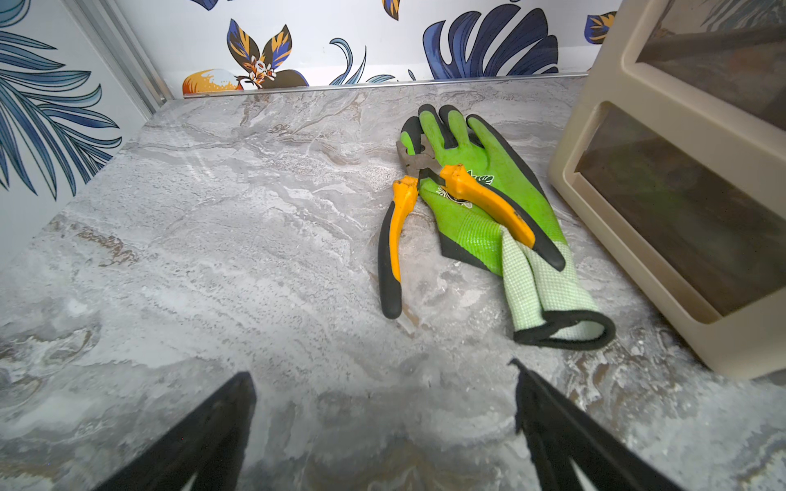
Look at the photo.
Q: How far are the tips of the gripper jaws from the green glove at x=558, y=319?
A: The distance separating the green glove at x=558, y=319 from the fingertips is 10.0 cm.
